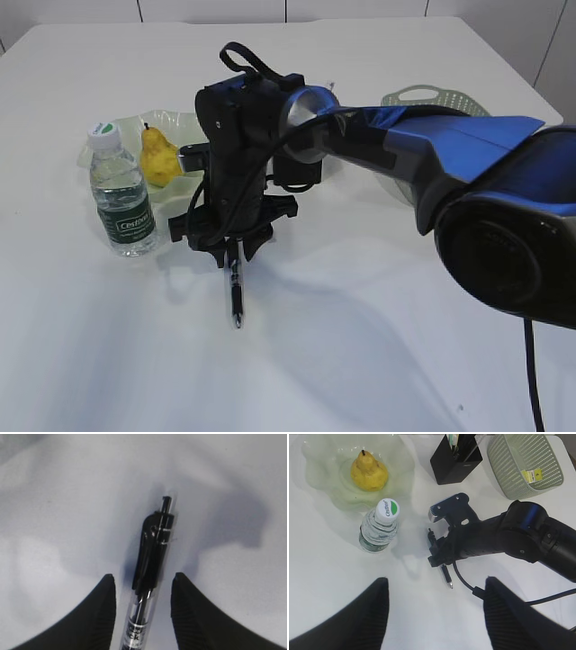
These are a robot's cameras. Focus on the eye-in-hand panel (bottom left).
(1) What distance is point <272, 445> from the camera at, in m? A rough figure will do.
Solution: Estimated at 0.11 meters.
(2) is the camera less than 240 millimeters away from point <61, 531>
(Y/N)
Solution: Y
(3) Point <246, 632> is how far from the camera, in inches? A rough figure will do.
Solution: 3 inches, roughly.
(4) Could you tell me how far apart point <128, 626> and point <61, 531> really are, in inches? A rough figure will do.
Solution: Straight line: 3 inches.
